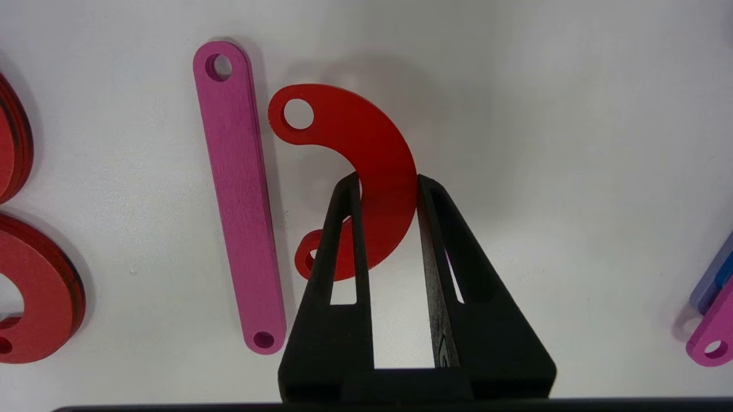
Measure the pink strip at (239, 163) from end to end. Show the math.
Real size ≈ 12.8 cm
Opposite edges: (217, 41), (273, 352)
Size in pixels = √((273 − 217)² + (352 − 41)²) = 316 px
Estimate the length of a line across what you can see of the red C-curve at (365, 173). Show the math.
Real size ≈ 5.8 cm
Opposite edges: (303, 84), (406, 231)
Size in pixels = √((406 − 303)² + (231 − 84)²) = 179 px
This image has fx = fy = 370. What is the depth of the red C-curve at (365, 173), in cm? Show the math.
Depth = focal length × real size / size in pixels = 370 × 5.8 / 179 = 12.0 cm
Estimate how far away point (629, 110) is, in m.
0.135
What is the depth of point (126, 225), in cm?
15.2
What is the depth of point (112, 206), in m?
0.150
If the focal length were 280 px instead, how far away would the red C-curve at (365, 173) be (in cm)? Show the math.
Depth = focal length × real size / size in pixels = 280 × 5.8 / 179 = 9.1 cm
